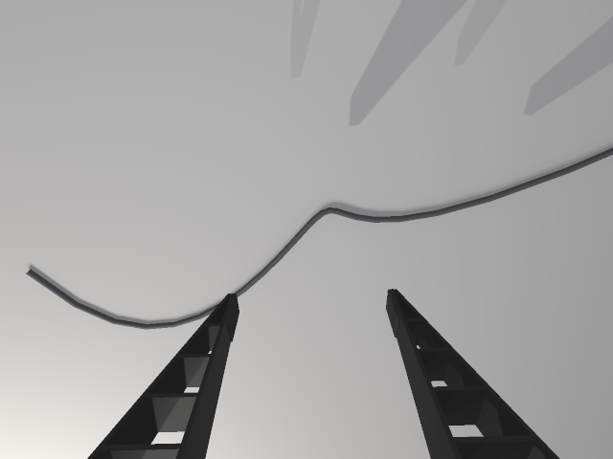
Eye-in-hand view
range to point (290, 397): 0.323 m
point (383, 378) minus point (360, 55) depth: 0.123 m
depth margin point (109, 310) over point (435, 80): 0.072 m
estimated depth of point (348, 360): 0.302 m
3D distance between point (109, 310) and point (290, 397): 0.177 m
